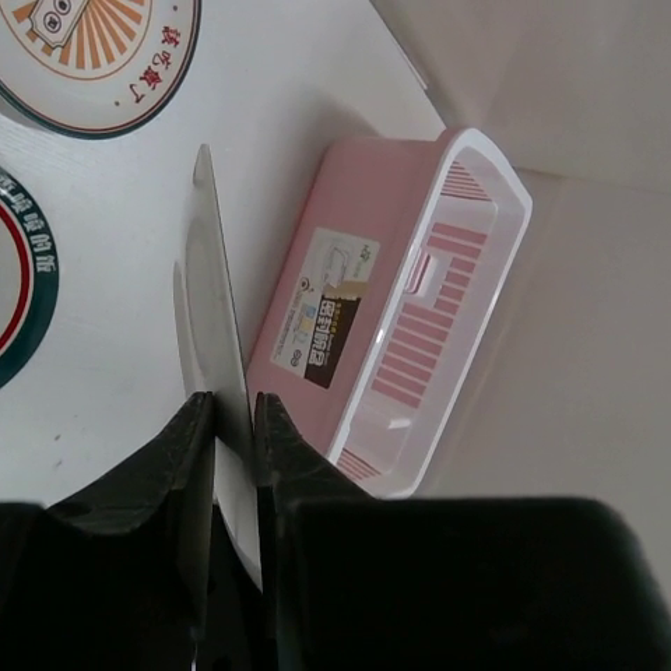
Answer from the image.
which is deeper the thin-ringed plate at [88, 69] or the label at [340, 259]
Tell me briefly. The label, by depth.
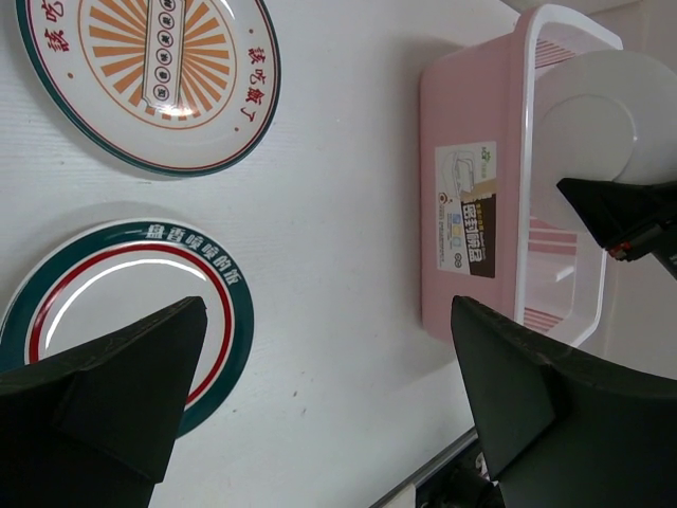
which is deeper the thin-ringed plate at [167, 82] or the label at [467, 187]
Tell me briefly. The label, by depth.
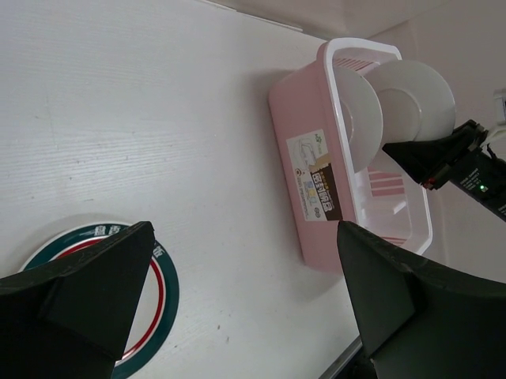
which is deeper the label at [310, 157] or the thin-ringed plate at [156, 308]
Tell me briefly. The label, by depth.
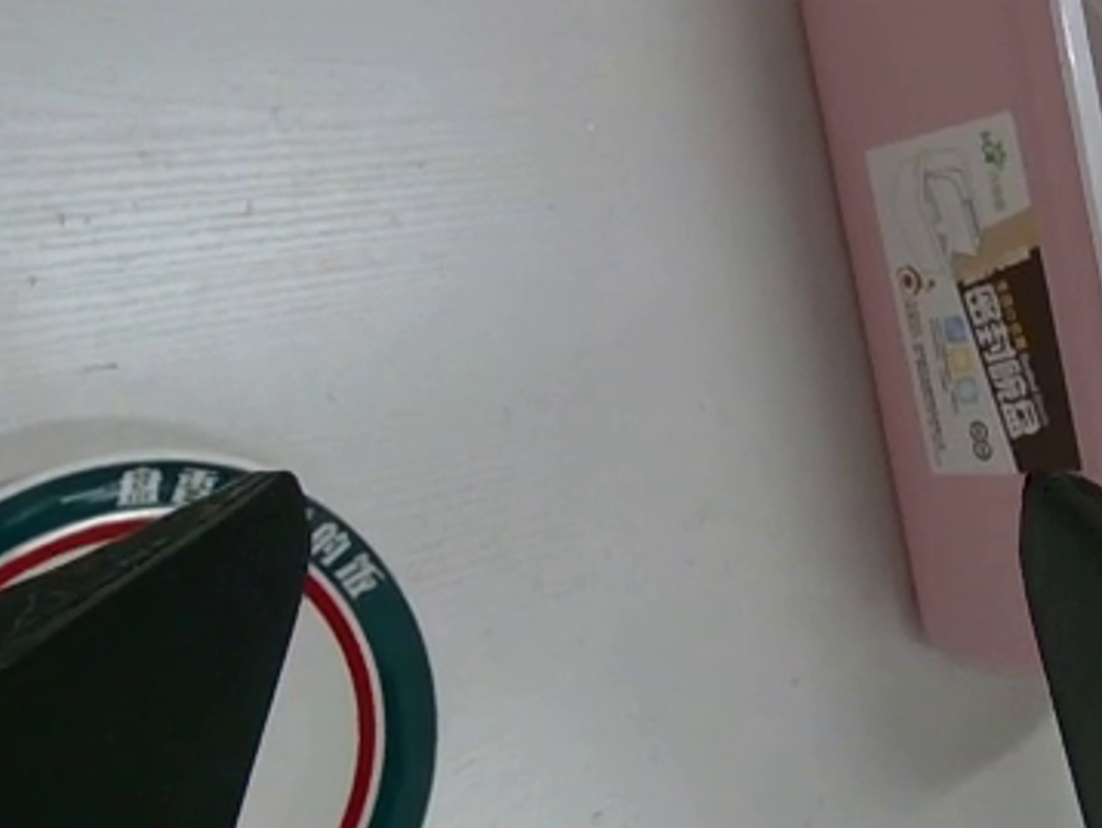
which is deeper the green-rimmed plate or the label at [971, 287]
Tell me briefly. The label, by depth.
